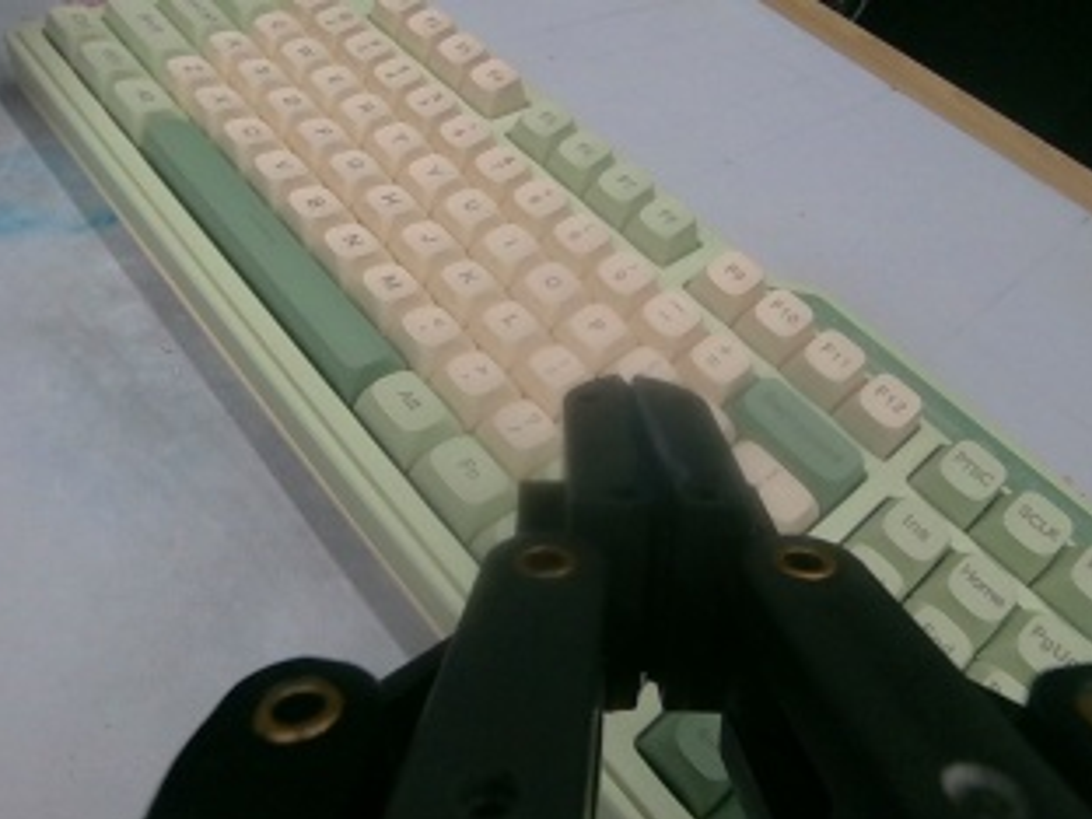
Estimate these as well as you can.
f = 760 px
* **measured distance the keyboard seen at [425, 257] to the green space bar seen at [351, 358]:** 4.2 cm
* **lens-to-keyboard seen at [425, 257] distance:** 21.2 cm
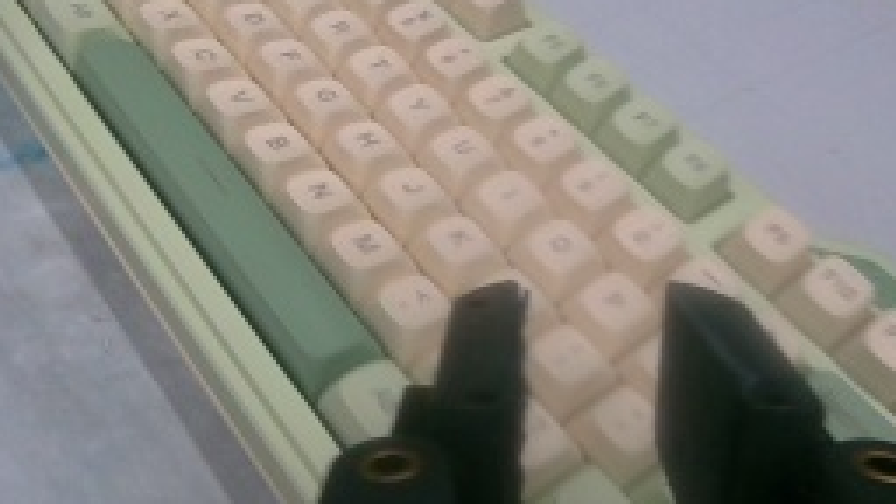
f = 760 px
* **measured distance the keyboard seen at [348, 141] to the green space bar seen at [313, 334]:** 5.7 cm
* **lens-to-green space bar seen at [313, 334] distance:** 15.3 cm
